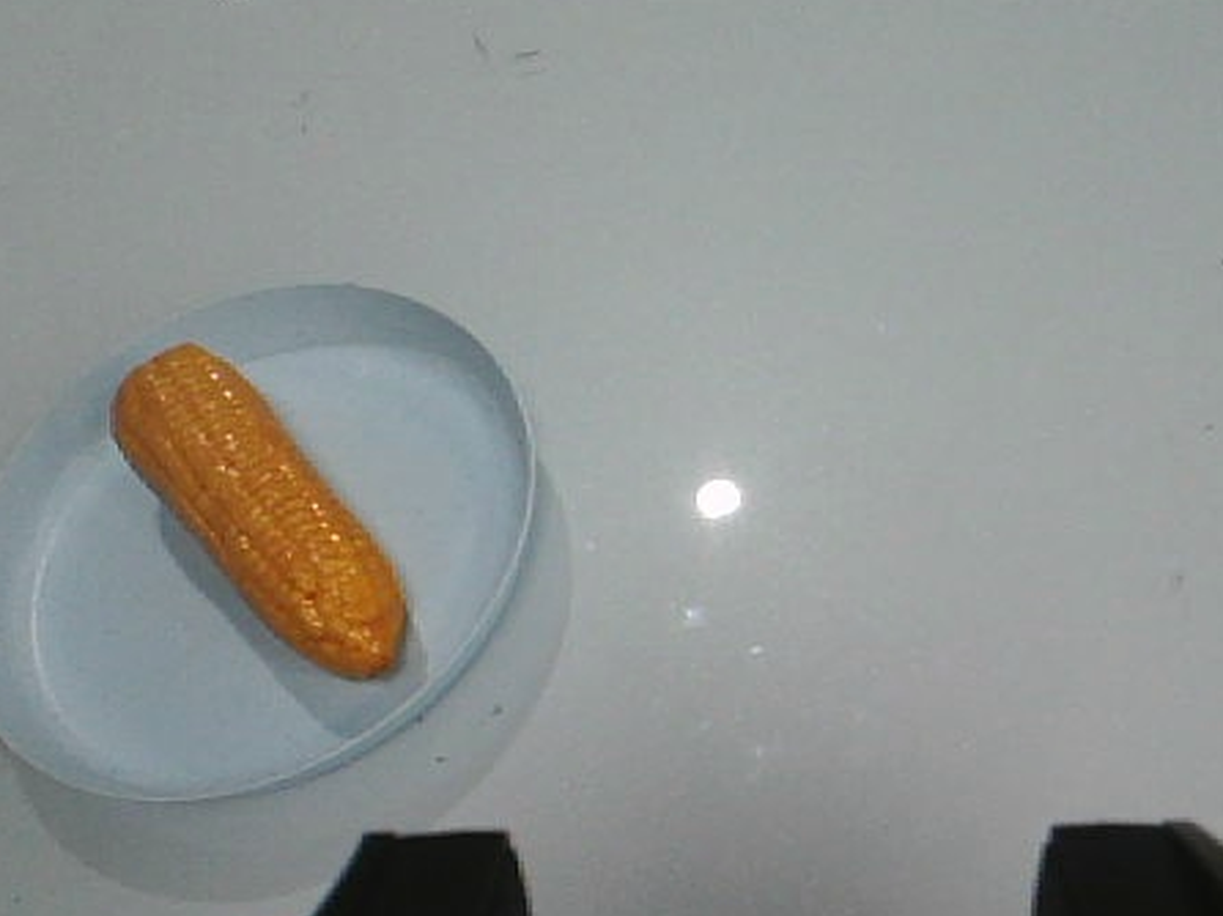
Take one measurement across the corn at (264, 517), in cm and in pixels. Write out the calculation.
True span ≈ 3.8 cm
Endpoints: (217, 558), (317, 472)
Span in pixels = √((317 − 217)² + (558 − 472)²) = 132 px
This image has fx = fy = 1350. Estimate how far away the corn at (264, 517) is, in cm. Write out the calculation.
Distance = focal length × true span / span in pixels = 1350 × 3.8 / 132 = 38.9 cm
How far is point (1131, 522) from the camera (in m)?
0.394
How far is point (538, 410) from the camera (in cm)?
44.7
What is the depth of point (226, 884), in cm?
38.2
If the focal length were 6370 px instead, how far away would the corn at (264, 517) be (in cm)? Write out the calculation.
Distance = focal length × true span / span in pixels = 6370 × 3.8 / 132 = 183.4 cm
